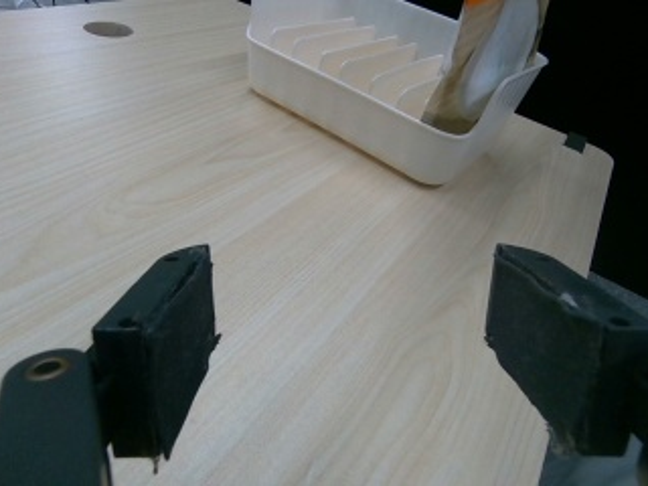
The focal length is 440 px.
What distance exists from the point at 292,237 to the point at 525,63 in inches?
8.79

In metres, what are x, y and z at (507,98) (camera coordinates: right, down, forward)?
(0.140, -0.111, 0.336)

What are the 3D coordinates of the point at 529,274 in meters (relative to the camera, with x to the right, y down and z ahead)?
(0.040, 0.006, 0.085)

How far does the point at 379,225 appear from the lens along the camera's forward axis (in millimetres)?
300

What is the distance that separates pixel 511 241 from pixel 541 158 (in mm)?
170

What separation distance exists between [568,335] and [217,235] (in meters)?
0.213

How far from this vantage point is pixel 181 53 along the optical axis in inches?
17.83

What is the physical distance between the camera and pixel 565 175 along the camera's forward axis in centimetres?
42.2

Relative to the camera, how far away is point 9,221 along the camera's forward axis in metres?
0.231

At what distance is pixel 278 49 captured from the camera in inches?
14.65

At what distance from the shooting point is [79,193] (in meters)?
0.260

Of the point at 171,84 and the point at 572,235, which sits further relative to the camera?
the point at 171,84

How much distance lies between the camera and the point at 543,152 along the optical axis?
1.488 ft

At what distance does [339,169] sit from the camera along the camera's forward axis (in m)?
0.345

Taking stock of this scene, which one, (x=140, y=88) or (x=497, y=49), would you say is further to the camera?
(x=140, y=88)

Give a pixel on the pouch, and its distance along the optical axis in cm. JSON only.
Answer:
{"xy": [484, 61], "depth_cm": 29.5}

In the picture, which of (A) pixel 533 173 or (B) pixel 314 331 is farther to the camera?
(A) pixel 533 173

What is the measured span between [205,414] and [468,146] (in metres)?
0.261

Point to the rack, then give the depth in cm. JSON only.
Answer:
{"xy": [365, 108], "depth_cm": 33.3}
